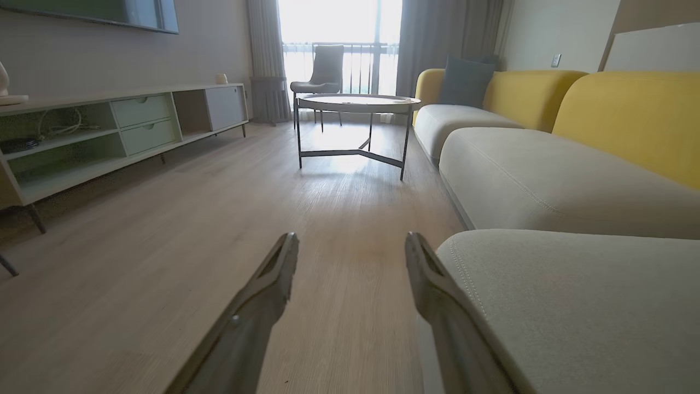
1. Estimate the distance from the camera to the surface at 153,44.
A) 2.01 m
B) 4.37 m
A) 2.01 m
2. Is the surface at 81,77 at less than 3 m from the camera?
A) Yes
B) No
A) Yes
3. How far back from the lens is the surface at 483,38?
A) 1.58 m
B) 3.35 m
B) 3.35 m
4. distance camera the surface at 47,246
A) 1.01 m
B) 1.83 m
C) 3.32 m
A) 1.01 m
